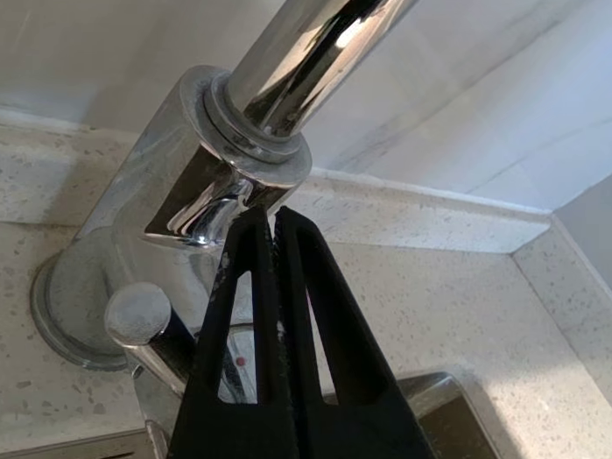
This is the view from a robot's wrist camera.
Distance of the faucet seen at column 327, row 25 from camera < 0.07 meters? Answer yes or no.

No.

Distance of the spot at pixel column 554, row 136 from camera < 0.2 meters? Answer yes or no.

No.

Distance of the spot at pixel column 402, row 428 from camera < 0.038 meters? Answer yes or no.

No.

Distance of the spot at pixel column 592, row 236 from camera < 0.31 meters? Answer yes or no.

No.

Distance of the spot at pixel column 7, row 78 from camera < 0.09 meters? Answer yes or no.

No.

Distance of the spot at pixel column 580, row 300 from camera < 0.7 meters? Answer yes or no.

Yes.

